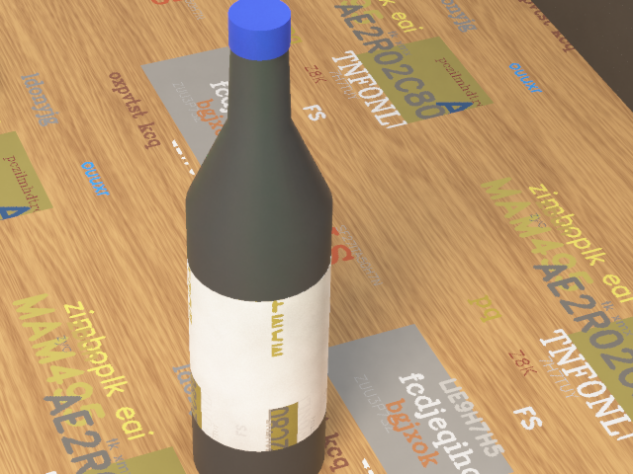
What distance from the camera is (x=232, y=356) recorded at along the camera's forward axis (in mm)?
1027

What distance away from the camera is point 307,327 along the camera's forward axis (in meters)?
1.02

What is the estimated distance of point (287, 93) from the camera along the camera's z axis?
954mm

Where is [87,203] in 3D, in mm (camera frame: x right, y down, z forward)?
(-152, -22, 1295)

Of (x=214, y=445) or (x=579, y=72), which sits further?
(x=579, y=72)

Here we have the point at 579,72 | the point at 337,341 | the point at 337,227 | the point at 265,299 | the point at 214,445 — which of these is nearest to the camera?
the point at 265,299

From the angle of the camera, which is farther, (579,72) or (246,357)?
(579,72)

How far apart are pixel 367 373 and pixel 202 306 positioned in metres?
0.19

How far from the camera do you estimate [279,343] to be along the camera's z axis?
102.0 cm

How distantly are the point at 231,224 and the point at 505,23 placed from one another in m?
0.55

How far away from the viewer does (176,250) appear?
126.0 cm

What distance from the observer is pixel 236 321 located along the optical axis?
1009mm

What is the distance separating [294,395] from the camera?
3.442 ft

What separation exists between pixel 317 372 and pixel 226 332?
2.59 inches

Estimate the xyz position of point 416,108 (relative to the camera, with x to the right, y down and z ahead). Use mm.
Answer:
(71, -92, 1385)

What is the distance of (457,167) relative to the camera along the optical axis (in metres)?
1.33

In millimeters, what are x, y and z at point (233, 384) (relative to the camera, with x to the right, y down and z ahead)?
(-44, 79, 1039)

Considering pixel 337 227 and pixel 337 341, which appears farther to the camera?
pixel 337 227

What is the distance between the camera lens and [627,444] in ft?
3.72

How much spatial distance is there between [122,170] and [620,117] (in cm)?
35.4

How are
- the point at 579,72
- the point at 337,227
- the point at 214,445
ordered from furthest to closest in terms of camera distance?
the point at 579,72, the point at 337,227, the point at 214,445

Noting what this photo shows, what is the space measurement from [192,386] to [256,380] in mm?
56

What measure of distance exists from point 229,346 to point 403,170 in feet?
1.12
